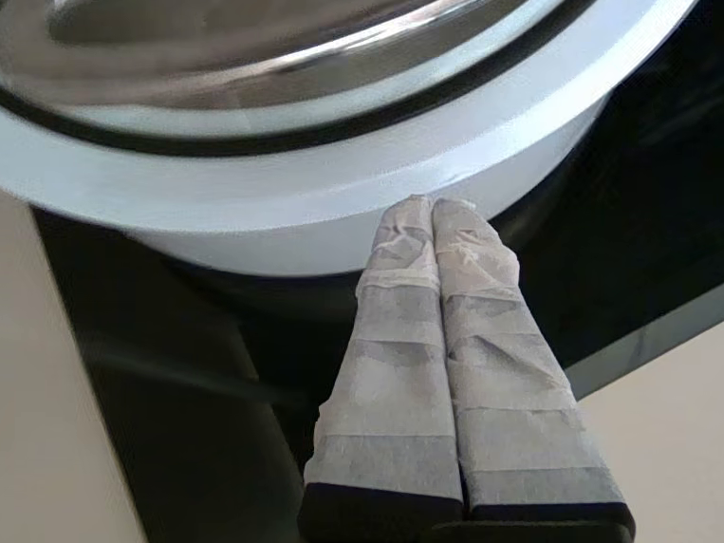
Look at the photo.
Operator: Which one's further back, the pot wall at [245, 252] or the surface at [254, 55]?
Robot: pot wall at [245, 252]
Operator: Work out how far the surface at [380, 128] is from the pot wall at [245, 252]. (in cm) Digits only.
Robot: 10
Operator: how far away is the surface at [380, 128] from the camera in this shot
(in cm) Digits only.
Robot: 18
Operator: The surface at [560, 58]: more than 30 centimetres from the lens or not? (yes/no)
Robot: No.
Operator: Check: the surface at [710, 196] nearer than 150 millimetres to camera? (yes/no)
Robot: No.
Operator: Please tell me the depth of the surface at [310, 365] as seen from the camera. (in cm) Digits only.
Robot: 28
